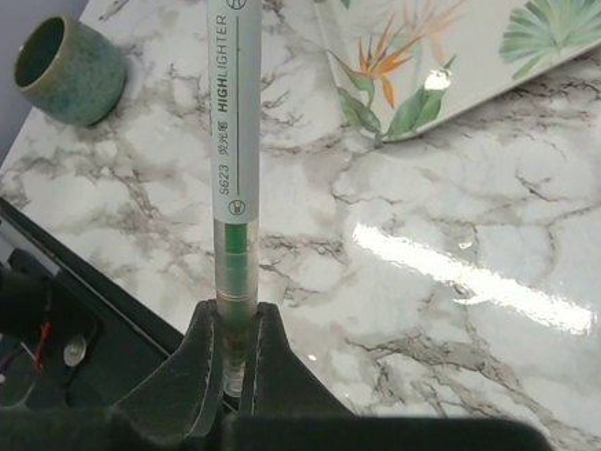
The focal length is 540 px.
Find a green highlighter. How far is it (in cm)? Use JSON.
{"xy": [235, 120], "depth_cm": 10.5}
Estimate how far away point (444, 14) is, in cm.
38.1
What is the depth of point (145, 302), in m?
0.473
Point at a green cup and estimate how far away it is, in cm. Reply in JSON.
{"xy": [69, 69], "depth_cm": 54.0}
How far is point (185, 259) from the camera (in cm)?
46.1
